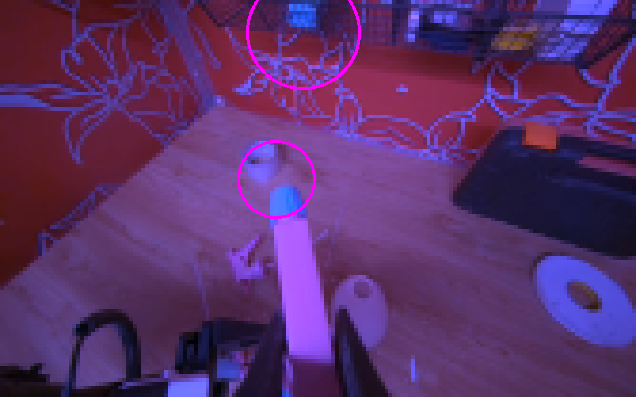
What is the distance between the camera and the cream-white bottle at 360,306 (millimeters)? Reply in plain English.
About 248 mm.

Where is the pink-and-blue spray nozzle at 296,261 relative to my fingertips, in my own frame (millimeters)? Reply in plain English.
Move the gripper 7 mm to the left, 25 mm up and 6 mm forward.

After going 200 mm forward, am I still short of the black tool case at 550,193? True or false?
True.

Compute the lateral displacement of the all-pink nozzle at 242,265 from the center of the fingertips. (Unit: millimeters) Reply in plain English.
It's 128 mm to the left.

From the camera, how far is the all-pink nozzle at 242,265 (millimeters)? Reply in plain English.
Depth: 410 mm.

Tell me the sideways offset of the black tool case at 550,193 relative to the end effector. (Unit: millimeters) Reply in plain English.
It's 359 mm to the right.

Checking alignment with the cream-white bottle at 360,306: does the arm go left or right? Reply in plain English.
right

